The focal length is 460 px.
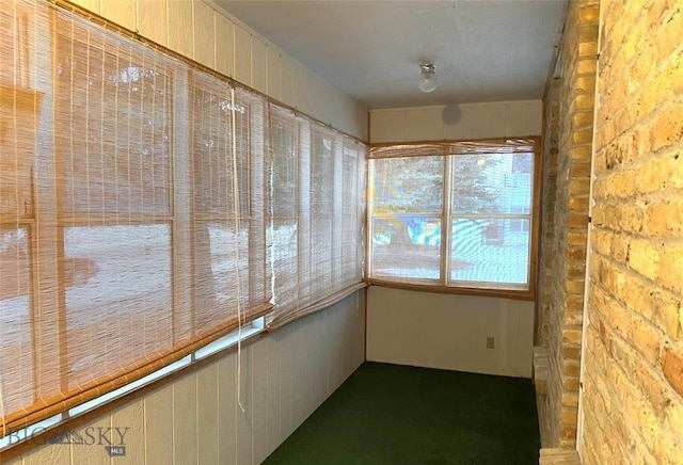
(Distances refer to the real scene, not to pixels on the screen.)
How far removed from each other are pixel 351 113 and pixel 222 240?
2207 mm

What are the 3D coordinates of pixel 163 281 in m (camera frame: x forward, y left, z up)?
(1.86, 0.71, -0.19)

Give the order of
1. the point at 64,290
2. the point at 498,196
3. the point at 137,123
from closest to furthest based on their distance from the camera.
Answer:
the point at 64,290, the point at 137,123, the point at 498,196

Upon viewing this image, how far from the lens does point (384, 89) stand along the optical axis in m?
3.69

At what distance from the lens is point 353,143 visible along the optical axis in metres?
4.09

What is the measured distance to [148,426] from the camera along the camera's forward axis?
6.14 feet

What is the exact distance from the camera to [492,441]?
121 inches

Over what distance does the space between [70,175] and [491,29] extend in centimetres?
214

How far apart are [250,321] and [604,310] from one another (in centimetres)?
171

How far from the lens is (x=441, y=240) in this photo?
432 centimetres

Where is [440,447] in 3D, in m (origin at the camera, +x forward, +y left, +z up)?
(2.99, -0.64, -1.38)

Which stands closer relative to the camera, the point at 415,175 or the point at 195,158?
the point at 195,158

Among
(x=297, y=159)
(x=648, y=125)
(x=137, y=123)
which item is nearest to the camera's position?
(x=648, y=125)

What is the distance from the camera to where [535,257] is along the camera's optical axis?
13.2 feet

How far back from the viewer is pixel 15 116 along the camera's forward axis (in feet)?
4.23

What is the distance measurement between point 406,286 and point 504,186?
128 centimetres

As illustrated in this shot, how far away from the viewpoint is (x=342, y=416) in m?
3.39

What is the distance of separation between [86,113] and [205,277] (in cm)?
88

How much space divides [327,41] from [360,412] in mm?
2580

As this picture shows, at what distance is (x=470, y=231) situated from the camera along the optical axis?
421 centimetres

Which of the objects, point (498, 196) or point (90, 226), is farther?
point (498, 196)

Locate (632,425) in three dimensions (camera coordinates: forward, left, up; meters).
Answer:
(1.03, -0.64, -0.43)

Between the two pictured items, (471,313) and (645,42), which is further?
(471,313)
